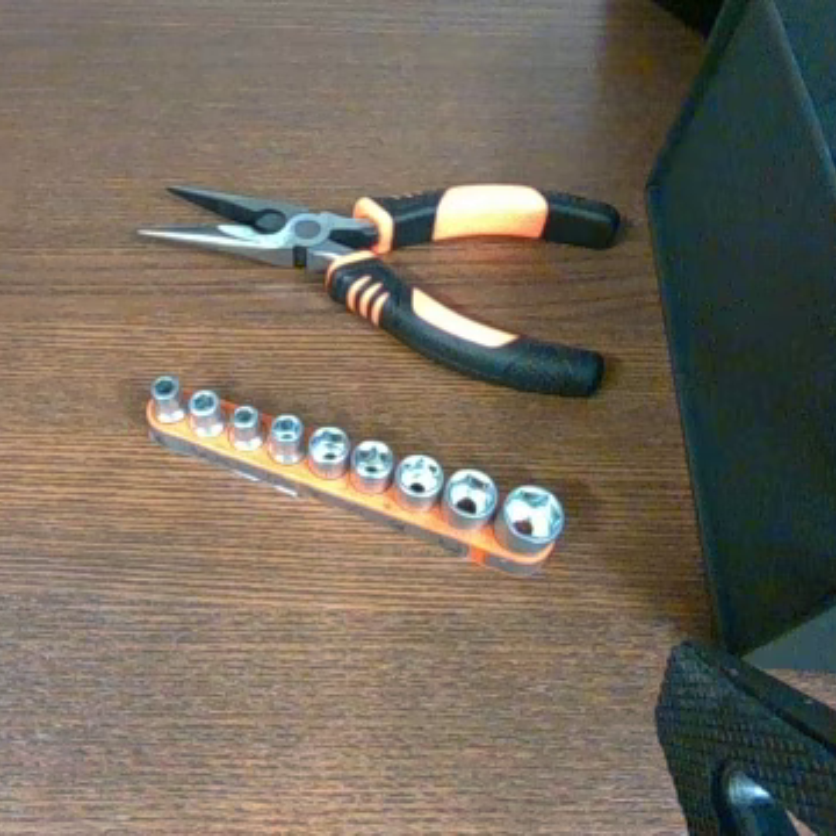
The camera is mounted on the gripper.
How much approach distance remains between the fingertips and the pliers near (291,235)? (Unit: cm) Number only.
19.1

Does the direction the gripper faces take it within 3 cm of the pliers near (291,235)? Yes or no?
yes

